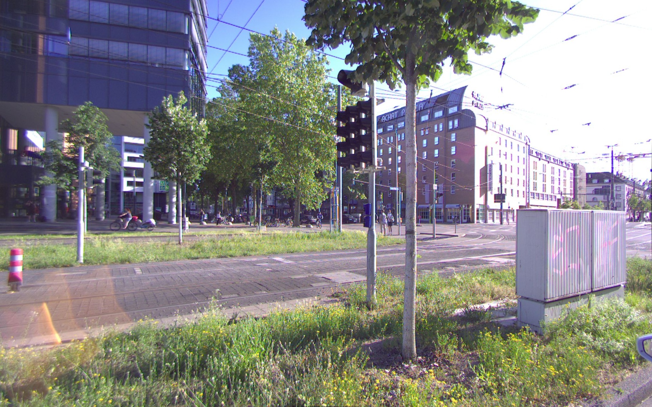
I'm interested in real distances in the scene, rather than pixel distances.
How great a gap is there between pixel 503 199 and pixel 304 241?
75.3 meters

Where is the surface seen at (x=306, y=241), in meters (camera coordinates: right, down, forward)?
(-1.12, 1.71, 16.71)

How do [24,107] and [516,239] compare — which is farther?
[24,107]

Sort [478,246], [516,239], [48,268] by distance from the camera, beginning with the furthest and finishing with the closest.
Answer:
[478,246] → [48,268] → [516,239]

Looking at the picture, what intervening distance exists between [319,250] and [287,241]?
276 centimetres

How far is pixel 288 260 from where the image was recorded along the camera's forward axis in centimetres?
1101

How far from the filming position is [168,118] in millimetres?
13849

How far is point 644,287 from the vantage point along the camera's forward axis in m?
6.35

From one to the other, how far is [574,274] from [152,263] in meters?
10.5

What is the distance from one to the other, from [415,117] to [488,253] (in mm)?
12156

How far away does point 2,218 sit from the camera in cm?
2626

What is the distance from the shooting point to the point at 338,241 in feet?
57.0

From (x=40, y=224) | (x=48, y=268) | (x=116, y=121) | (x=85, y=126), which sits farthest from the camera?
(x=116, y=121)

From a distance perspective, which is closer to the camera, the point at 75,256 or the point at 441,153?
the point at 75,256

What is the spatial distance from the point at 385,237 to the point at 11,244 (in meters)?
16.4

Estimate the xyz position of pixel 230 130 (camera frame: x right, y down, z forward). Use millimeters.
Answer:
(-8903, -6641, 30460)

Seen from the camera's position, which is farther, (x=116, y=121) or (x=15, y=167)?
(x=116, y=121)

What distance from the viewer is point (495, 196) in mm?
68708

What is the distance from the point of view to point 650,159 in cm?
3014

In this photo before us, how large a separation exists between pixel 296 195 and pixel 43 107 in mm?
24339

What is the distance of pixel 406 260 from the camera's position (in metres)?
11.2

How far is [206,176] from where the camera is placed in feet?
199

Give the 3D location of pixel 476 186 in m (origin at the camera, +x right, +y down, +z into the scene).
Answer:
(30.88, -3.99, 69.72)
